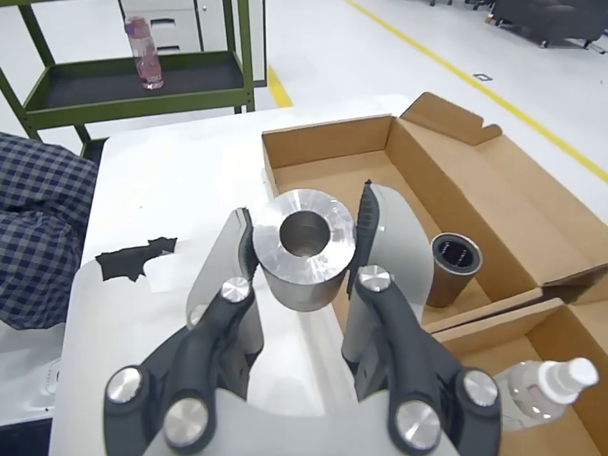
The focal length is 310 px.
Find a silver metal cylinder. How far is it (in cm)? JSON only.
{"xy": [304, 233], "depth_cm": 12.3}
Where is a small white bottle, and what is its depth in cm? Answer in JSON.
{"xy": [535, 392], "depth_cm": 18.8}
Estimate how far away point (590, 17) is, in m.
2.797
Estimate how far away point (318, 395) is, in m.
0.284
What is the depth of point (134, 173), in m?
0.479
